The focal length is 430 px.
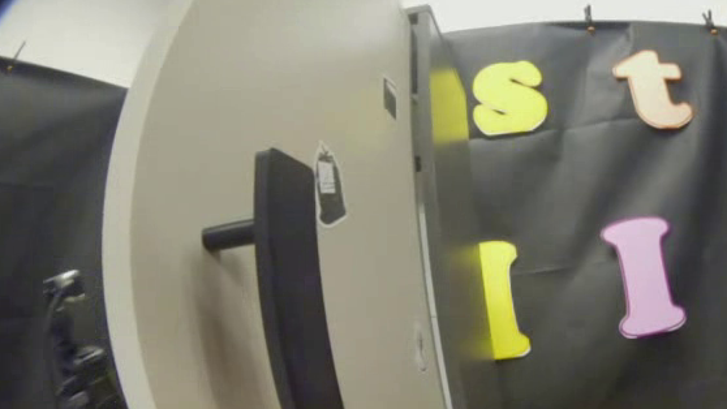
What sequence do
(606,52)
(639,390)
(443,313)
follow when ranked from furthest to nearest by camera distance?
(606,52), (639,390), (443,313)

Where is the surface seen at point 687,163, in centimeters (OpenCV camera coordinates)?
(69.3, -13.7, 71.9)

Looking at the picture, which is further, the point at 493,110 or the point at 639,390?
the point at 493,110

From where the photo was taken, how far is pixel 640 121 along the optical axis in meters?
0.808

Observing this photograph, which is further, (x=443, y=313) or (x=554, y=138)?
(x=554, y=138)

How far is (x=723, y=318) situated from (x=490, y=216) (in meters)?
0.603

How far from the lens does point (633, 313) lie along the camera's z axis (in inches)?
27.50

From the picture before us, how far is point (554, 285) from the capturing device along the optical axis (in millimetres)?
819

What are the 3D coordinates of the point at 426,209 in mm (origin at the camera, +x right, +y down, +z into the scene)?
(67, 6, 439)

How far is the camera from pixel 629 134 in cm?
81.3

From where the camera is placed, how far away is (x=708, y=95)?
727mm

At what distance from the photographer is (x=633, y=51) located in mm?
863

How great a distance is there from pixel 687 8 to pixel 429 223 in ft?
3.685

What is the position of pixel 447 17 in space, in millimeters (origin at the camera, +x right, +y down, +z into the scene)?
(199, -678, 1204)

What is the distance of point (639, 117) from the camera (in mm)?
812

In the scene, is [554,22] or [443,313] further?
[554,22]

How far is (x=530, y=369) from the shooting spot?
2.614ft

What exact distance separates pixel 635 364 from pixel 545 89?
791 mm

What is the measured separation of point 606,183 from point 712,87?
16.30 inches

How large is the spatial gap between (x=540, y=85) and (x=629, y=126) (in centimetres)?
26.3

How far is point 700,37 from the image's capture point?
77.9 cm

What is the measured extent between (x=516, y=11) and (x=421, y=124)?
91.3 cm

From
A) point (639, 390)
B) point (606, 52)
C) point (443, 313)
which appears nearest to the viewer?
point (443, 313)
